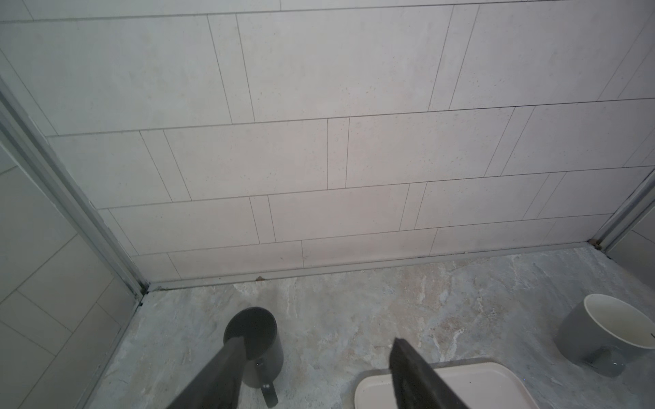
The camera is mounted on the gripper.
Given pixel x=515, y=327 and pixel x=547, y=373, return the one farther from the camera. pixel x=515, y=327
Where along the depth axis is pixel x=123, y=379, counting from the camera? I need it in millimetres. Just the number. 395
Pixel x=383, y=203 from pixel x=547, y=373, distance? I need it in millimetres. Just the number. 382
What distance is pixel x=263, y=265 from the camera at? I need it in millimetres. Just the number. 574
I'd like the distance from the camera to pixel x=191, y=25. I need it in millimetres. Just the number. 304
